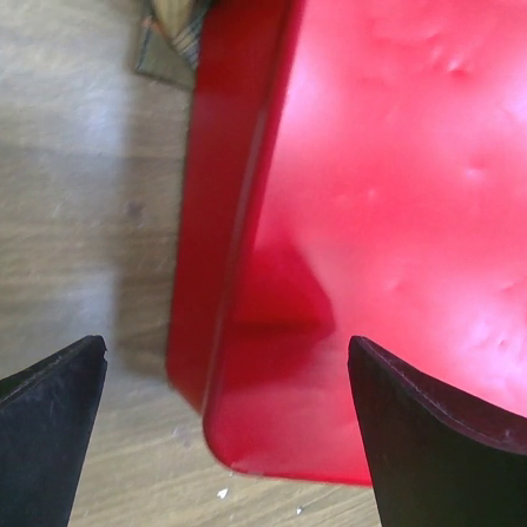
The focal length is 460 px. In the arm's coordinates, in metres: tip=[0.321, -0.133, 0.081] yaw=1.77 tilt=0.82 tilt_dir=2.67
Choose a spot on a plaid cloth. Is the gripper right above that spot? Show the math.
Plaid cloth: pixel (171, 22)
Where the gripper would land: (210, 338)
Offset right in the picture ≈ 0.010 m, after correcting for the viewing angle (in raw pixels, the point is left of the landing spot)
Offset up in the picture ≈ 0.107 m
Picture right, in the arm's axes = (cos(yaw), sin(yaw)) = (cos(1.77), sin(1.77)) = (-0.198, 0.980)
Picture up, in the arm's axes = (-sin(yaw), cos(yaw)) = (-0.980, -0.198)
Move = offset right × picture right + offset up × picture up = 0.010 × (-0.198, 0.980) + 0.107 × (-0.980, -0.198) = (-0.107, -0.011) m
Target = tip + move = (0.321, -0.133) + (-0.107, -0.011) = (0.214, -0.144) m
Length of the move = √((-0.107)² + (-0.011)²) = 0.108 m
Lined up (within 0.02 m)? 0.108 ≥ 0.02, so no
